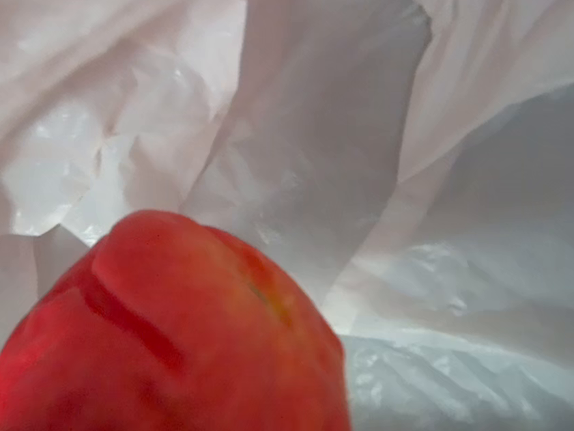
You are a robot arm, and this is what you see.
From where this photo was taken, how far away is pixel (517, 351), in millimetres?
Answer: 182 mm.
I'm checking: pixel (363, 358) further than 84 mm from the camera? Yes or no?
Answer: Yes.
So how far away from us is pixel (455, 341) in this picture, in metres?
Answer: 0.189 m.
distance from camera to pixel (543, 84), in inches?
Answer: 6.4 in.
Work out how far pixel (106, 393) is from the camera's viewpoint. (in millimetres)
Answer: 61 mm.
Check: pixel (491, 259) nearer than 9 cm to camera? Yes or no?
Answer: No.
